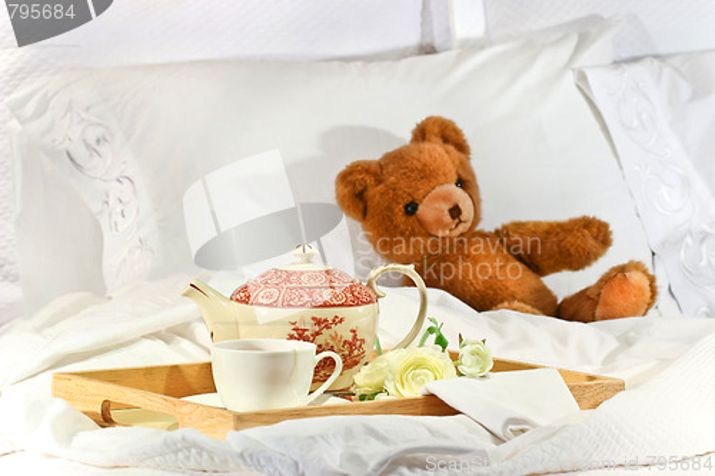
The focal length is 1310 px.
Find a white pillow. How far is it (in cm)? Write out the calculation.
Position in the image: (342, 130)
Edges: (25, 135), (604, 139)
Size in pixels = √((604 - 25)² + (139 - 135)²) = 579 px
Actual size ≈ 83.8 cm
Depth = focal length · actual size / size in pixels = 1310 · 83.8 / 579 = 189.6 cm
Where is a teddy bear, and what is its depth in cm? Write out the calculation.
Position in the image: (471, 256)
Edges: (342, 170), (642, 313)
Size in pixels = √((642 - 342)² + (313 - 170)²) = 332 px
Actual size ≈ 44.8 cm
Depth = focal length · actual size / size in pixels = 1310 · 44.8 / 332 = 176.8 cm
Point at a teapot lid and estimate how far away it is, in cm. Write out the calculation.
Position in the image: (305, 286)
Edges: (236, 289), (373, 292)
Size in pixels = √((373 - 236)² + (292 - 289)²) = 137 px
Actual size ≈ 12.6 cm
Depth = focal length · actual size / size in pixels = 1310 · 12.6 / 137 = 120.5 cm
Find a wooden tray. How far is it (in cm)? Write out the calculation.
Position in the image: (216, 419)
Edges: (53, 393), (624, 385)
Size in pixels = √((624 - 53)² + (393 - 385)²) = 571 px
Actual size ≈ 50.7 cm
Depth = focal length · actual size / size in pixels = 1310 · 50.7 / 571 = 116.3 cm
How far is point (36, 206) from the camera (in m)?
1.82
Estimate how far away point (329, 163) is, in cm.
183.9
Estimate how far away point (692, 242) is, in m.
1.93
